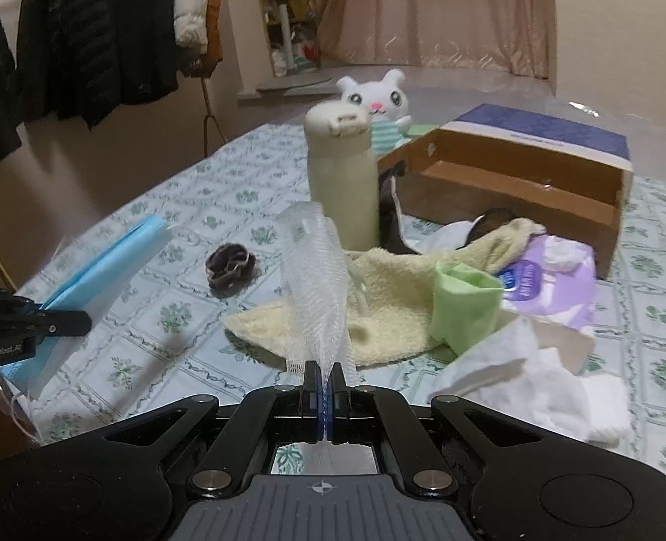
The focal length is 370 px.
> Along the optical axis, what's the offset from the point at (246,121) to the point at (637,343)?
-154.1 cm
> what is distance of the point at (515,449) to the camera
6.1 cm
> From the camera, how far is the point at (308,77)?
176.6 cm
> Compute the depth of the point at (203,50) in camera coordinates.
109.8 cm
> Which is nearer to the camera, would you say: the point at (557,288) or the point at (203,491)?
The point at (203,491)
